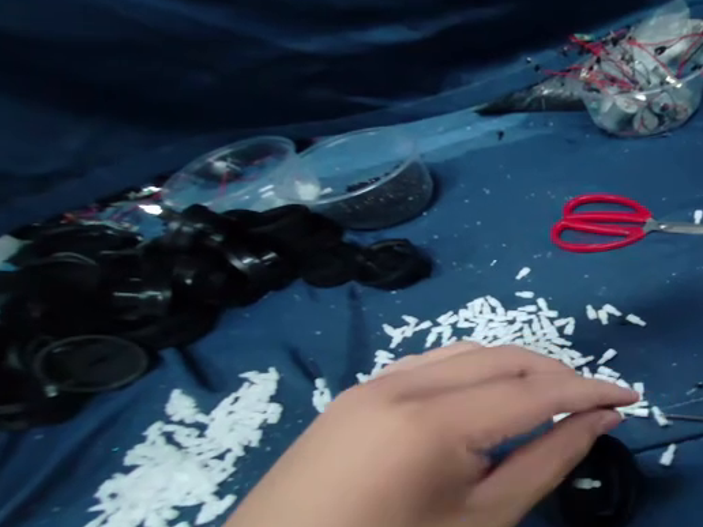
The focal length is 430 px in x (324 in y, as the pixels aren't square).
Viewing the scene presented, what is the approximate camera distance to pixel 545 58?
447 millimetres

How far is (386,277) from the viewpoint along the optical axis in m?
0.377

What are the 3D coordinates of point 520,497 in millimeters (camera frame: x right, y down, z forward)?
(45, 99, 122)

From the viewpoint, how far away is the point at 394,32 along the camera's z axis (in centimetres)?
44.3

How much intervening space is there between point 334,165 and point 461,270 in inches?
11.59

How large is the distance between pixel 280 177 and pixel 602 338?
476 millimetres

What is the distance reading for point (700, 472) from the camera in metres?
0.148

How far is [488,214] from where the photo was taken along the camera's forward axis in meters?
0.398

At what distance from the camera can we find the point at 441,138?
542 millimetres

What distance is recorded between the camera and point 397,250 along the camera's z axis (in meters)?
0.395

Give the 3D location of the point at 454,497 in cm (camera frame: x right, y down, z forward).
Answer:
(2.3, 8.8, 11.7)

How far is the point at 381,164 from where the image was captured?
0.558 meters

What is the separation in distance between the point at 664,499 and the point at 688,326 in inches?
5.17

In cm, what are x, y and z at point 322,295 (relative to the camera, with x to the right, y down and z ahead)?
(-2.2, 3.7, 42.7)

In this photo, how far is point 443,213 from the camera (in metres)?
0.430
